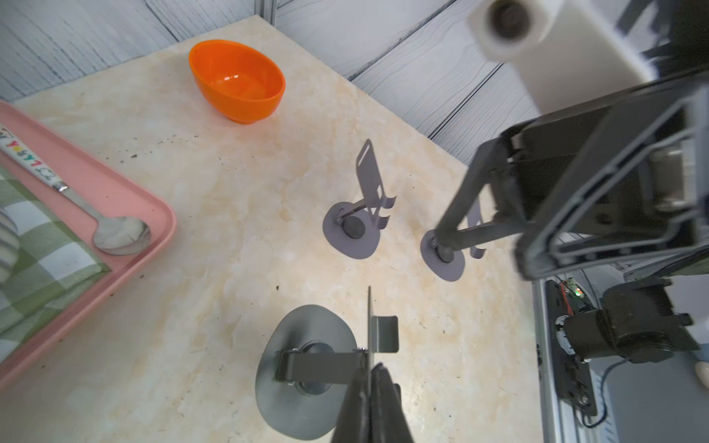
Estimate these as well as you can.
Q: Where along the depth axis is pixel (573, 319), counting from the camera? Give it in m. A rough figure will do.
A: 0.40
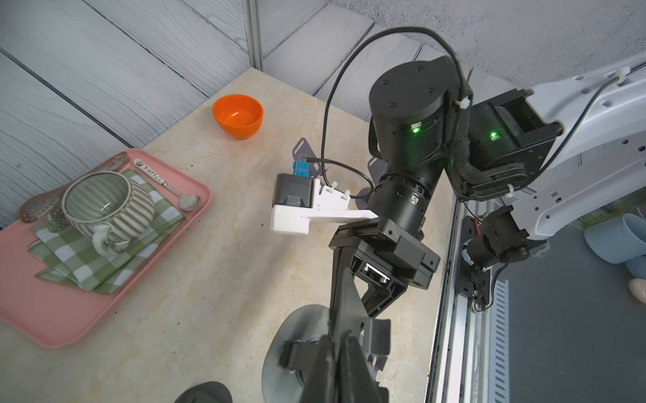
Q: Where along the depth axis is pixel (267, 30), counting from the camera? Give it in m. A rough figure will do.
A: 0.65
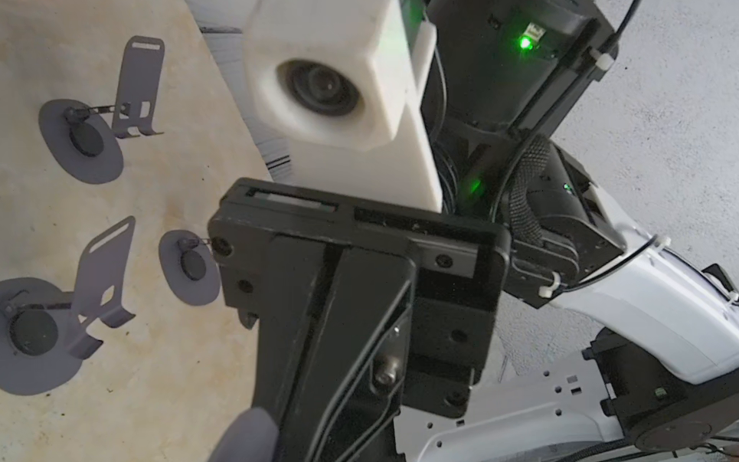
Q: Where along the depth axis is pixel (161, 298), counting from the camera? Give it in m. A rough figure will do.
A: 0.50
